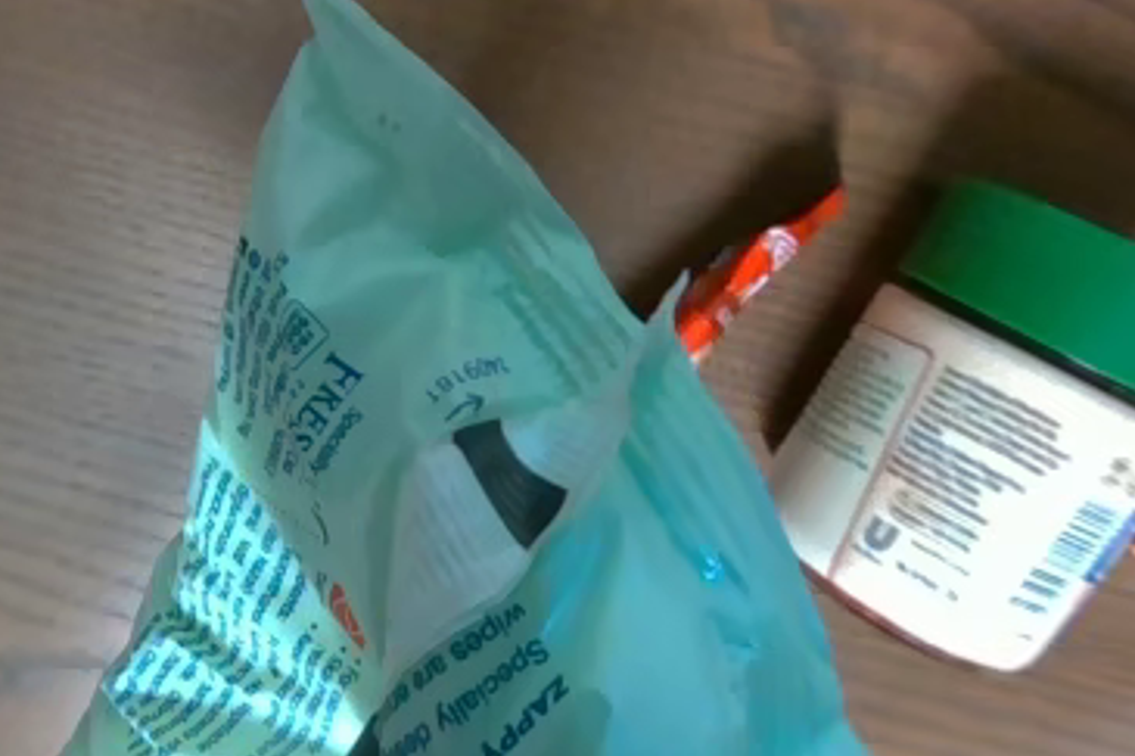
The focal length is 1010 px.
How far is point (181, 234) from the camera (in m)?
0.229
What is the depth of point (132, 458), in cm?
24.9
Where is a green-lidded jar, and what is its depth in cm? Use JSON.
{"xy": [1049, 356], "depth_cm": 18.2}
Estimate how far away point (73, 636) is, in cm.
26.7
